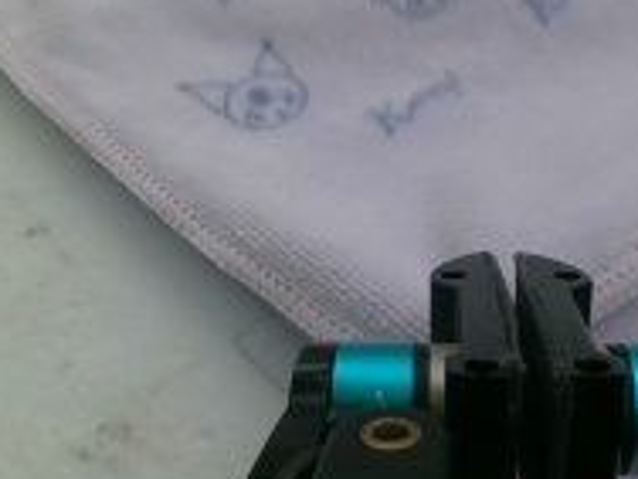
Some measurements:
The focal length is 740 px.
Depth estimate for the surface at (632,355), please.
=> 7.9 cm
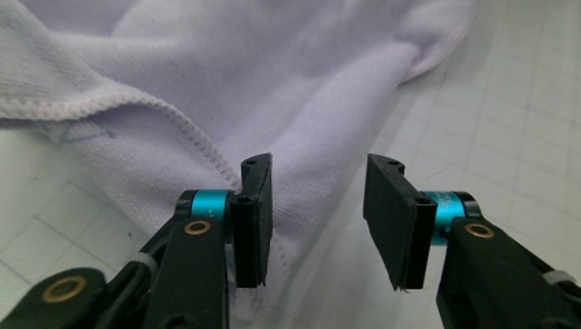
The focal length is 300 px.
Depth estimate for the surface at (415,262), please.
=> 7.4 cm
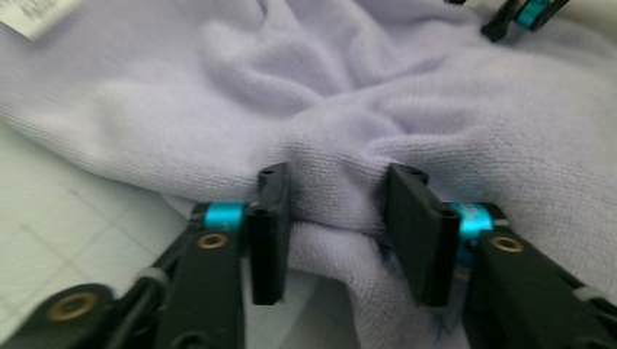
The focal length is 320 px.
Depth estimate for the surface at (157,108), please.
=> 12.4 cm
